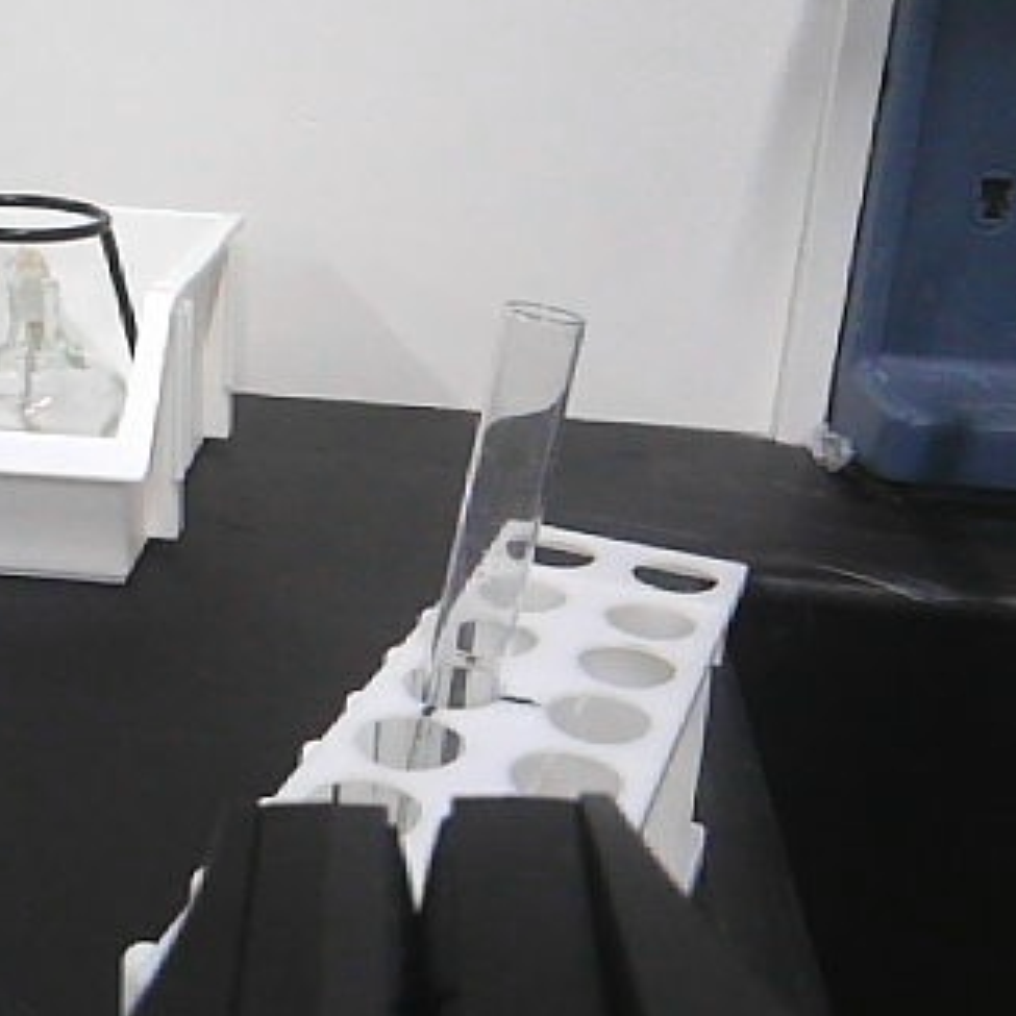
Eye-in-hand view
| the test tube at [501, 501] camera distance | 329mm. |
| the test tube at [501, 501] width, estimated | 17mm. |
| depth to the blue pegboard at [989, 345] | 801mm. |
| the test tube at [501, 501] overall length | 90mm. |
